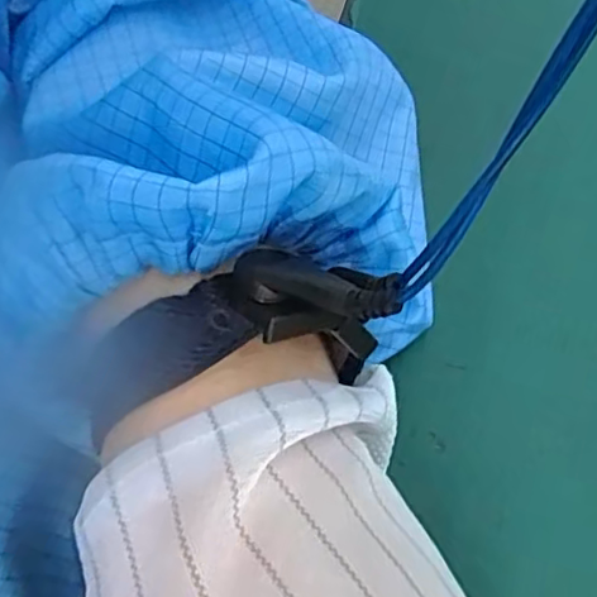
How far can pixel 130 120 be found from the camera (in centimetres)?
16.3

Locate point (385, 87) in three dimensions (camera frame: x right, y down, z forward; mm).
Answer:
(26, -62, 204)

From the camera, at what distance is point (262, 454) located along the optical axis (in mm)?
140

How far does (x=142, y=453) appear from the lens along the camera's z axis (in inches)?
5.68

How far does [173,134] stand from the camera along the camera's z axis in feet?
0.513

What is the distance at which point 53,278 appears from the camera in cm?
16.3

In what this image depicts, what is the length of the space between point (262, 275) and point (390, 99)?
0.285 feet

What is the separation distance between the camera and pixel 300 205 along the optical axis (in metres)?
0.156

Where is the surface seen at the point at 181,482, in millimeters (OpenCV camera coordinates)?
(-19, 31, 138)

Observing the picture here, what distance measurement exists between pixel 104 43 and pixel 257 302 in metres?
0.099

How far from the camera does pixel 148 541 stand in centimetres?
13.6

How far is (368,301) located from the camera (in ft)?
0.467

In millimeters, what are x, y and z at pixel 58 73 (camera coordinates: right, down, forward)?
(-63, -62, 199)

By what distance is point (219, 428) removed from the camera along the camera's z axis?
0.143 m
